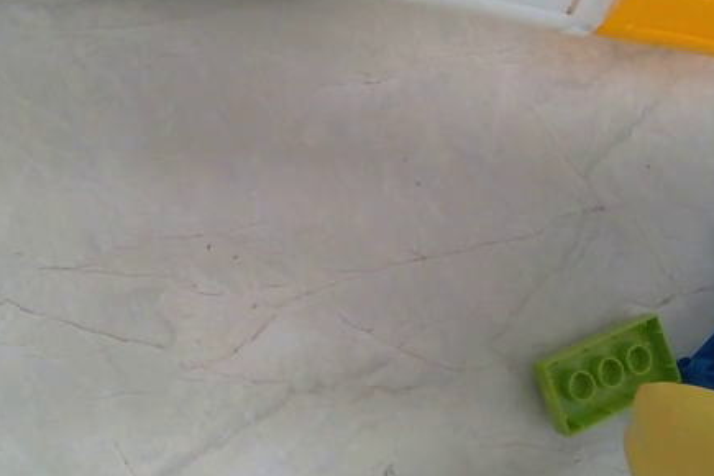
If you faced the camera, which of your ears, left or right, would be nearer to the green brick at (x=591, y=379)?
Left
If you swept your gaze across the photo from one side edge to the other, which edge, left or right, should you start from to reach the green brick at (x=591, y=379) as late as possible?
Left
